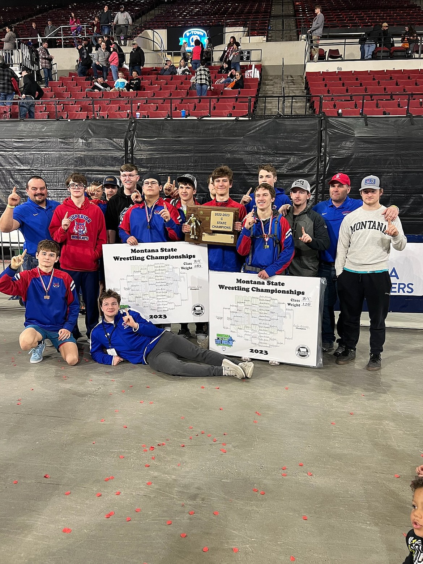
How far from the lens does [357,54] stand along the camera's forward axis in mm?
16594

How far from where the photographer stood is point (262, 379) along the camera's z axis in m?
4.43

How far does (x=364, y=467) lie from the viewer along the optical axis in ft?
9.93

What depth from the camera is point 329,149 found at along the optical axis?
8.66m

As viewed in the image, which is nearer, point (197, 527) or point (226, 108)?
point (197, 527)

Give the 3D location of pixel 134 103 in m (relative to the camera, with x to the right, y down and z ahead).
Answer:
(-2.25, -5.19, 12.80)

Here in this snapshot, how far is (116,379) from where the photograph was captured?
4395 mm

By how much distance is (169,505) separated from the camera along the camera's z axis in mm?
2625

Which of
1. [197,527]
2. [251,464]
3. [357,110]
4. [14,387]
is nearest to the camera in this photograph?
[197,527]

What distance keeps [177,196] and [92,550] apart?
13.9 feet

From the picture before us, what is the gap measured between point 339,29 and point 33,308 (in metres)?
18.0

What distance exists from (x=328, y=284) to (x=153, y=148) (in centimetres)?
571

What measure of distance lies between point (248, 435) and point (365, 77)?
1376 centimetres

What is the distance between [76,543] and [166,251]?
342cm

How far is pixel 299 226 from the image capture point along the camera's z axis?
474 centimetres

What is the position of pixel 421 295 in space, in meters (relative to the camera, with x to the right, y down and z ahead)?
(3.20, 0.21, 6.69)

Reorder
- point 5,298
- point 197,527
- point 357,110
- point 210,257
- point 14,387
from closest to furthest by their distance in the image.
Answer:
point 197,527 < point 14,387 < point 210,257 < point 5,298 < point 357,110

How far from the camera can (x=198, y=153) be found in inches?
360

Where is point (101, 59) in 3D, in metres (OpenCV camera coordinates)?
(-3.88, -7.81, 15.45)

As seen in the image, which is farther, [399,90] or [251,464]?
[399,90]

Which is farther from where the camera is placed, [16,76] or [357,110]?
[16,76]

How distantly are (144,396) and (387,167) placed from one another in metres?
6.82

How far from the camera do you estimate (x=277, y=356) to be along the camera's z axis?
479 centimetres
